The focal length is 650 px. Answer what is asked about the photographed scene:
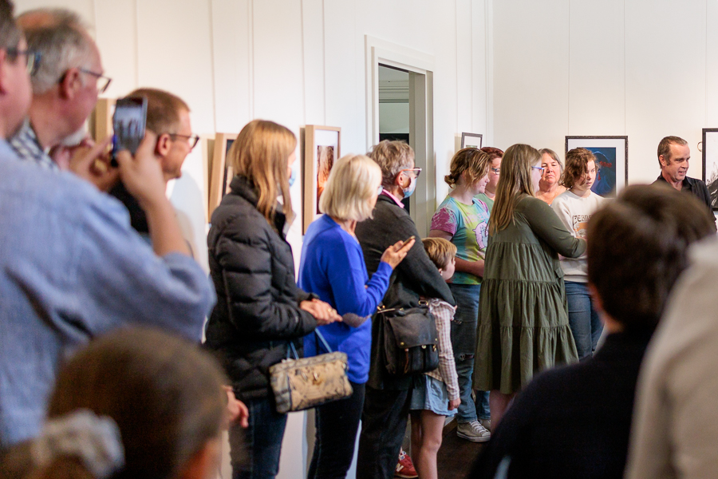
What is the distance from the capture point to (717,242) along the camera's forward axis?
80 cm

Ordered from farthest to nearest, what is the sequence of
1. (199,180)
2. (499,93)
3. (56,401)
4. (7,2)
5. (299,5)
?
1. (499,93)
2. (299,5)
3. (199,180)
4. (7,2)
5. (56,401)

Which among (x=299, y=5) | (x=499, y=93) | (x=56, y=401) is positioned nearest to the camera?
(x=56, y=401)

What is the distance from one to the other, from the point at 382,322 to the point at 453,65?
369cm

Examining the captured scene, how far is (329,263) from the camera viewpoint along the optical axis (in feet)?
9.20

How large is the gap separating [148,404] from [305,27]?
338 centimetres

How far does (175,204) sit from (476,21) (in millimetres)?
4880

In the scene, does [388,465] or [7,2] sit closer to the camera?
[7,2]

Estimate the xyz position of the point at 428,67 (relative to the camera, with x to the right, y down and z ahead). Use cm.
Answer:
(59, -145, 552)

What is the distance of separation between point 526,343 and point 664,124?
159 inches

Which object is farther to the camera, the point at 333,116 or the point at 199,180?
the point at 333,116

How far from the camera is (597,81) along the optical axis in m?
6.88

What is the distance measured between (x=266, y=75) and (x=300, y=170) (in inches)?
22.4

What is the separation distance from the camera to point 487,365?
155 inches

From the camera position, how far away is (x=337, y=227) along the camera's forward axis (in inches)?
111

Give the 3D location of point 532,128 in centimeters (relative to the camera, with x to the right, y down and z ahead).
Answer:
(189, -121, 712)

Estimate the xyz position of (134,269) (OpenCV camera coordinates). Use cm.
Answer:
(-37, 5, 107)

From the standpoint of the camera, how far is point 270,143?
2420 mm

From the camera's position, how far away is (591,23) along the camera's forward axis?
6867 millimetres

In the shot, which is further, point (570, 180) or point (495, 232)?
point (570, 180)

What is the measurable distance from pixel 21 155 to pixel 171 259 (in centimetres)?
35

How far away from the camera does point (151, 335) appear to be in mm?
784

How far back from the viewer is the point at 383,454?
3.18 metres
